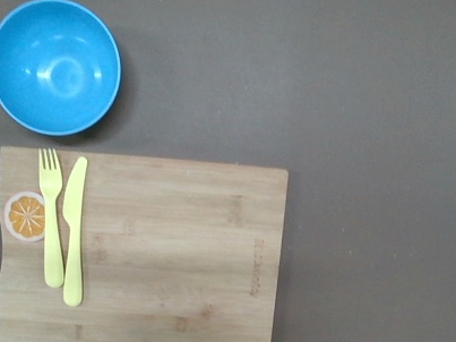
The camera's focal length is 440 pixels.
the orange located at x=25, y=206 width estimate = 4.5cm
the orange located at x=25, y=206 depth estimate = 49.6cm
